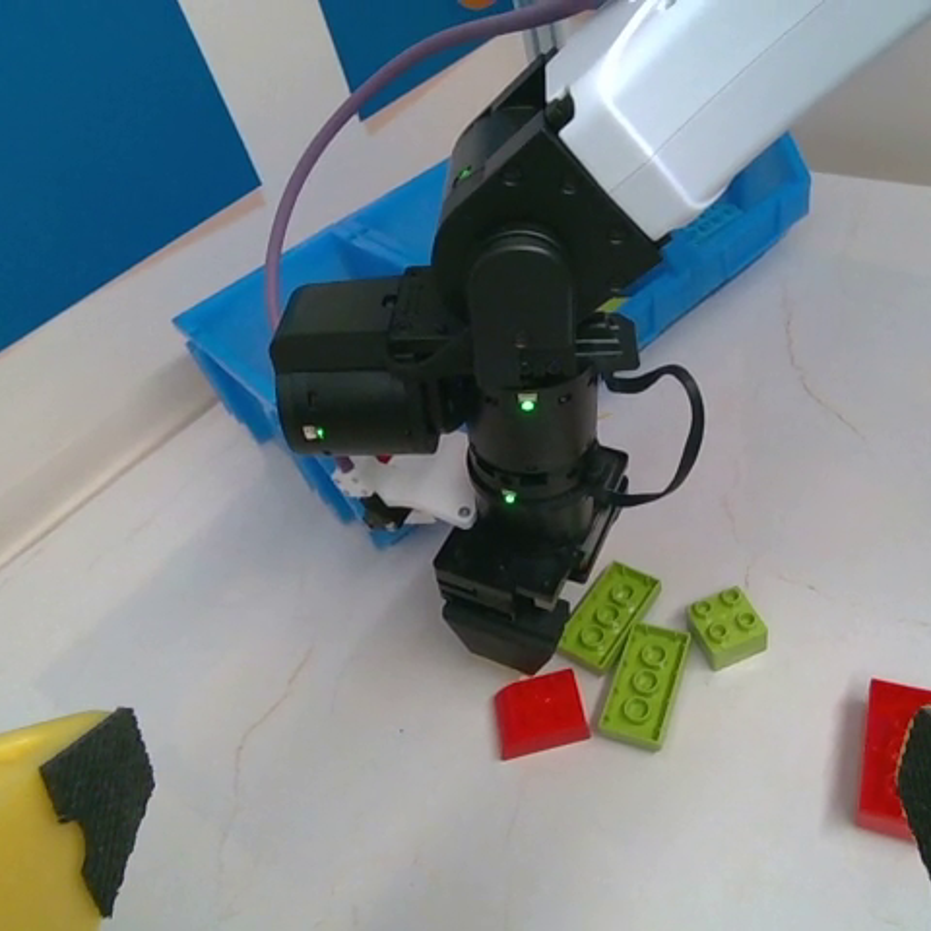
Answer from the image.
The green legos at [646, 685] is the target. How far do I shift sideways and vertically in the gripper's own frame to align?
7.0 cm to the right, then 20.3 cm down.

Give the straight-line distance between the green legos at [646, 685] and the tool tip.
32.1 cm.

